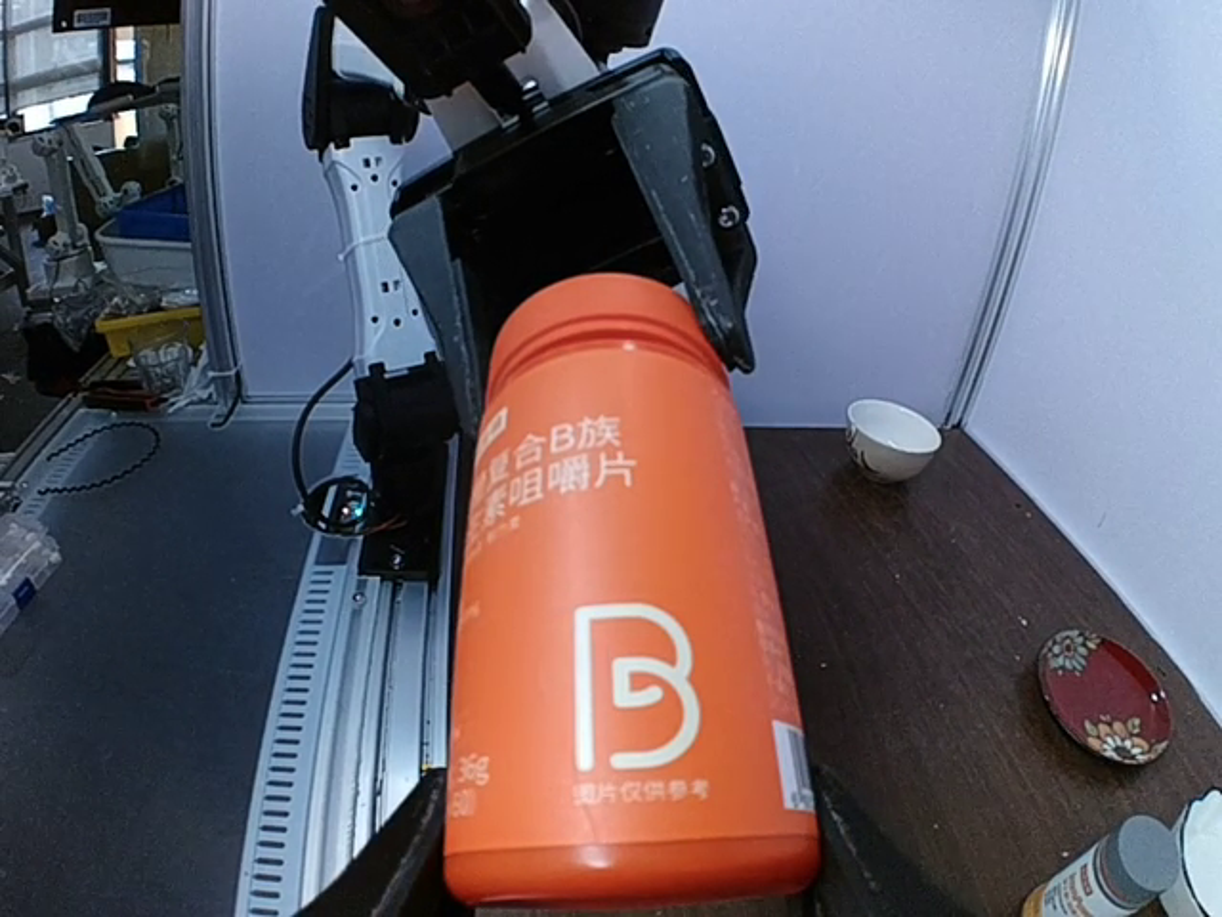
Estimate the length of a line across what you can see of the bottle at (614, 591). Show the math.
Actual span ≈ 4.4 cm
Endpoints: (463, 591), (776, 591)
Span in the image = 776 - 463 = 313 px
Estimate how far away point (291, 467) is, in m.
0.612
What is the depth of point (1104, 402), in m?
0.638
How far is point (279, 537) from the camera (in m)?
0.525
